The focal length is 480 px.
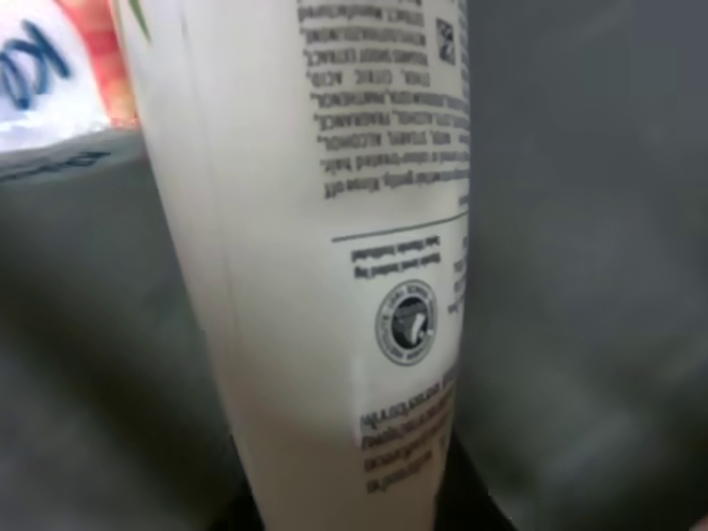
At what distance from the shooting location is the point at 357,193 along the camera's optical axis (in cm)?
6.2

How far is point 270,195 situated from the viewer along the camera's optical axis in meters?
0.061

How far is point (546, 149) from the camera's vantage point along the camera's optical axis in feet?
0.325

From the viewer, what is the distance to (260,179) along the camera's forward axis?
0.198 feet

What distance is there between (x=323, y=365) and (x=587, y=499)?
3.65 inches

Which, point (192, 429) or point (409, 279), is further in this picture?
point (192, 429)

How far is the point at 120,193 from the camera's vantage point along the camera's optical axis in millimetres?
94

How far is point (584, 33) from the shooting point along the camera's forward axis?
0.097 metres

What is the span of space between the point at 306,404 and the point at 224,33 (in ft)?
0.159

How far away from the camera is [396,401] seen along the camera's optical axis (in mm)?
68

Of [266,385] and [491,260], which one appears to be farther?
[491,260]

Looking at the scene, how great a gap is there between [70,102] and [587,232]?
0.323 ft

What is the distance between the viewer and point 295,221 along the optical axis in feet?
0.201

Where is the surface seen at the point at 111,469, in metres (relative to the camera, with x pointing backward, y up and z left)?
(-0.105, -0.045, 0.054)

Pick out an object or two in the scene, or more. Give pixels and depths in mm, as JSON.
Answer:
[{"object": "white printed tube", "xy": [319, 266], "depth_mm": 63}]

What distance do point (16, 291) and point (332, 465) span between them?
75 mm

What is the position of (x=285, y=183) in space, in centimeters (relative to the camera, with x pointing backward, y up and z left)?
(-6.0, 1.0, 0.9)

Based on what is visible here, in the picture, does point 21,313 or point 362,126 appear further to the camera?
point 21,313
